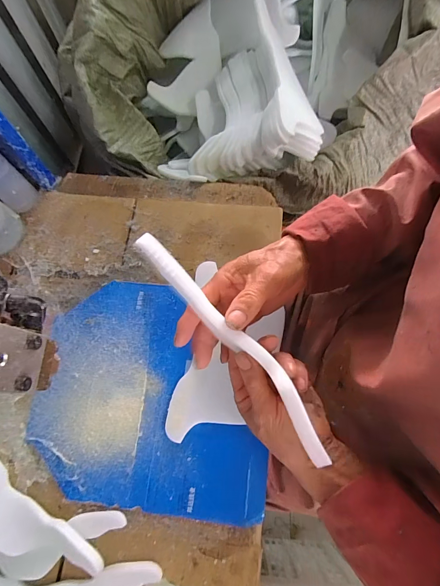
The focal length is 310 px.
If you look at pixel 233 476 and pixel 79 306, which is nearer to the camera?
pixel 233 476

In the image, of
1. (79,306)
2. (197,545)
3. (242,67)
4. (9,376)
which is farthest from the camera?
(242,67)

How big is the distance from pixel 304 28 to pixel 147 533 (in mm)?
1026

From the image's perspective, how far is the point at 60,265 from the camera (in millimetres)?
495

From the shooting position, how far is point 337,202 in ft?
1.11

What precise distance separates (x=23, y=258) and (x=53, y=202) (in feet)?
0.35

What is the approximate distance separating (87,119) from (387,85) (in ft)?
1.70

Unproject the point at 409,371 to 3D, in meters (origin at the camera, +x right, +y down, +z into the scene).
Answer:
(0.139, 0.060, 0.222)

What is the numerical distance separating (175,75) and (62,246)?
0.41 meters

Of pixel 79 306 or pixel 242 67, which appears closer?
pixel 79 306

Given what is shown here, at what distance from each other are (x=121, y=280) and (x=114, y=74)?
15.40 inches

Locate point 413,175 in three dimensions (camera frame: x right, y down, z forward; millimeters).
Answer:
(202, -119, 334)

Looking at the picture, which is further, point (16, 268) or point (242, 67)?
point (242, 67)

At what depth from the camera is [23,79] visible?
700 mm

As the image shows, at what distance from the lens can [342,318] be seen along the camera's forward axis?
392 millimetres

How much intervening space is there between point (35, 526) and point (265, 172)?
625mm

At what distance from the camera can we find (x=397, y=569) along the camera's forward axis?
0.22m

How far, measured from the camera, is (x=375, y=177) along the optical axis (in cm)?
62.2

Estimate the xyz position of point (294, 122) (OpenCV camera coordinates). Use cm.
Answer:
(11.9, -26.7, 52.0)

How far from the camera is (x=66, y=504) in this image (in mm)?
377

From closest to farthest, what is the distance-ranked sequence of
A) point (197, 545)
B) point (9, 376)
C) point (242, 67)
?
point (9, 376)
point (197, 545)
point (242, 67)

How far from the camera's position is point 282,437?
0.27m

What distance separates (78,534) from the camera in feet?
1.15
